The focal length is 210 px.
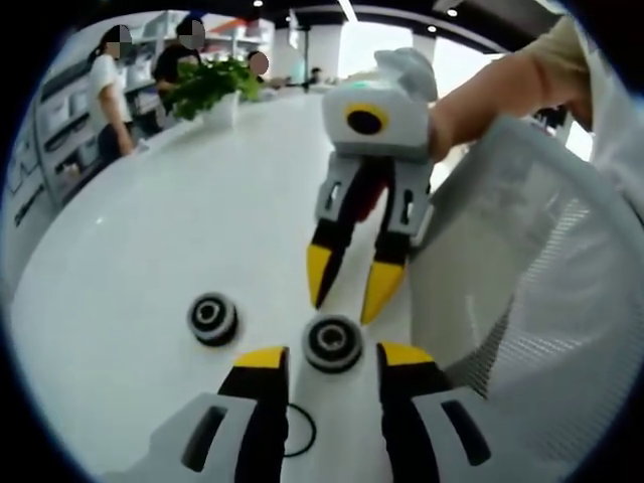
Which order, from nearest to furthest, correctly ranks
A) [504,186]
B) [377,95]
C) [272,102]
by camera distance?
[377,95] < [504,186] < [272,102]

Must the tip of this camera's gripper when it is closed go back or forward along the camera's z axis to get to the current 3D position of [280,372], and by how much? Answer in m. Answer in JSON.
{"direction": "back", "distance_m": 0.033}

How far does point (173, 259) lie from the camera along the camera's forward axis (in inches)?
7.89

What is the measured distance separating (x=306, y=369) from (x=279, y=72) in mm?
5020

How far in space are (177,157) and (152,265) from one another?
412 millimetres

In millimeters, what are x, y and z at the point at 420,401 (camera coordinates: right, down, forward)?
(30, 51, 53)

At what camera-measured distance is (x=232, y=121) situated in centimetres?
62.9

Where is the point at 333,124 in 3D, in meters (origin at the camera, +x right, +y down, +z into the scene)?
(0.003, -0.084, 0.129)

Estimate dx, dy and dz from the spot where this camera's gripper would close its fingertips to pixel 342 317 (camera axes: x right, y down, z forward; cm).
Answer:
(0.6, -0.8, 3.4)

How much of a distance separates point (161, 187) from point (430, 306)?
493 mm

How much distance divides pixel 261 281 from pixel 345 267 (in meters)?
0.082

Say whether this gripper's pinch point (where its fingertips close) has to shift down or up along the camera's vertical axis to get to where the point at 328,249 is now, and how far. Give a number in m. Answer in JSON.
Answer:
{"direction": "up", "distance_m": 0.057}

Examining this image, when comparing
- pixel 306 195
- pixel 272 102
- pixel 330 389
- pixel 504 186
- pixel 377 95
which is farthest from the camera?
pixel 272 102

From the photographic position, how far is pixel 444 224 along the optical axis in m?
0.222

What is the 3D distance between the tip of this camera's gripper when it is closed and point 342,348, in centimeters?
2.0

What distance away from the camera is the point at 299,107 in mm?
856

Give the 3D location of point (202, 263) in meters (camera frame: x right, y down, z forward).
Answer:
(-0.135, 0.017, 0.200)

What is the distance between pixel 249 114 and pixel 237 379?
1006 millimetres

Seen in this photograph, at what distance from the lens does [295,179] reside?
322 mm

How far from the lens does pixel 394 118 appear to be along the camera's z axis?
0.111 m

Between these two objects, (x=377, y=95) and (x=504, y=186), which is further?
(x=504, y=186)

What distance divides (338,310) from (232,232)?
152 mm

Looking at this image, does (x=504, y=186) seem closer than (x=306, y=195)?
Yes

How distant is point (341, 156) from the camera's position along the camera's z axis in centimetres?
17.0

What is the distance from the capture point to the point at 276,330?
0.517 ft

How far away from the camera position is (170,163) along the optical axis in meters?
0.410

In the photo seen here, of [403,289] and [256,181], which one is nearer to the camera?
[403,289]
